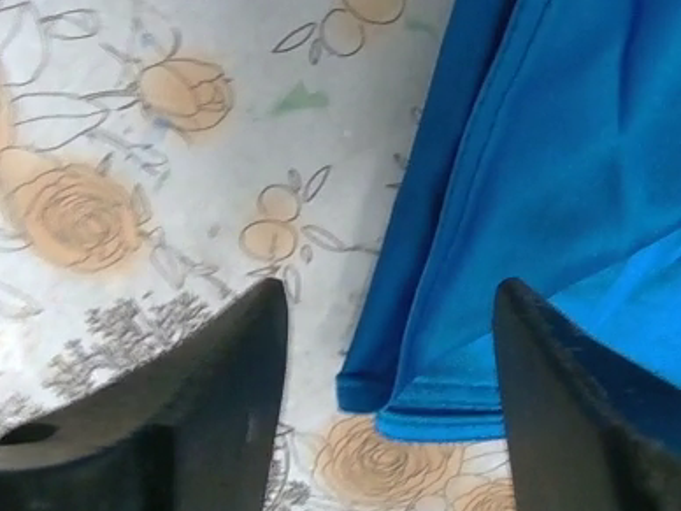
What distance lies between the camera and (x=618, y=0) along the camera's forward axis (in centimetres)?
14.7

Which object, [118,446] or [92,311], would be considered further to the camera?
[92,311]

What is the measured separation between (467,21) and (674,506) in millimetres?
114

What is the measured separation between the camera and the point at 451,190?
0.544ft

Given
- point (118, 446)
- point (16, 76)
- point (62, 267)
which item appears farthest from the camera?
point (62, 267)

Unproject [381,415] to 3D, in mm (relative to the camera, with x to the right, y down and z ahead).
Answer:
(11, 40, 195)

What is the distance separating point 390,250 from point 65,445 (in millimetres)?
112

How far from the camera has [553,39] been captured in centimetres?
15.0

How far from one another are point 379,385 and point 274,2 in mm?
96

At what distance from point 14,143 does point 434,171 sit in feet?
0.29

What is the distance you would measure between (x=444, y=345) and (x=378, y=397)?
22 mm

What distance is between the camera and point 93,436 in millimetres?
77

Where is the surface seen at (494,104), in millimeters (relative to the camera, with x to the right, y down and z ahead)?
(32, -32, 156)

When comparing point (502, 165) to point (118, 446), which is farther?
point (502, 165)

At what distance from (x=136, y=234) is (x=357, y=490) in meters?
0.10

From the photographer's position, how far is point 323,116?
162 mm

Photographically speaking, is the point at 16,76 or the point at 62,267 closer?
the point at 16,76

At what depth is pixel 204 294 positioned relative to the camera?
18.6 cm

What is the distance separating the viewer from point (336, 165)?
6.63 inches

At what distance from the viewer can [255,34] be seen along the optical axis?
0.500ft

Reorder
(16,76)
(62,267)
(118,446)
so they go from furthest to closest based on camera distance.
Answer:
(62,267) → (16,76) → (118,446)

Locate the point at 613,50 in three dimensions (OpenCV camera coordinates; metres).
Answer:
(0.057, -0.043, 0.153)

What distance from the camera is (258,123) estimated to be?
6.41 inches
